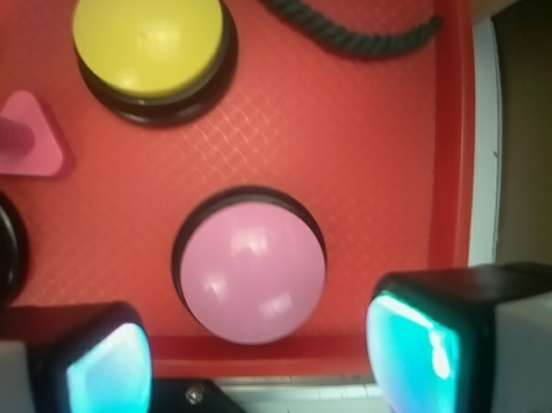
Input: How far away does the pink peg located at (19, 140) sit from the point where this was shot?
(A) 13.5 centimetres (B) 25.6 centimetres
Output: (A)
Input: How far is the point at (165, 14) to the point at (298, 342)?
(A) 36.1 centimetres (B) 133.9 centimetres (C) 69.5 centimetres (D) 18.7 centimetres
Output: (D)
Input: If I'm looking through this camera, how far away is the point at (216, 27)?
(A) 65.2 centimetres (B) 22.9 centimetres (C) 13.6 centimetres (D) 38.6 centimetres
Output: (C)
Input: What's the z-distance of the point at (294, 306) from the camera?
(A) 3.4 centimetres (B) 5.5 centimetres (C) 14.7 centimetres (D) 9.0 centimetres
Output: (C)
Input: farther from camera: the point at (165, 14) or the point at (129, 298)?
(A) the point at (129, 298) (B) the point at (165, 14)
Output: (A)
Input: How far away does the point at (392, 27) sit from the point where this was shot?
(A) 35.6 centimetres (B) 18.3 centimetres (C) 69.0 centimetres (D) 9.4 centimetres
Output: (B)
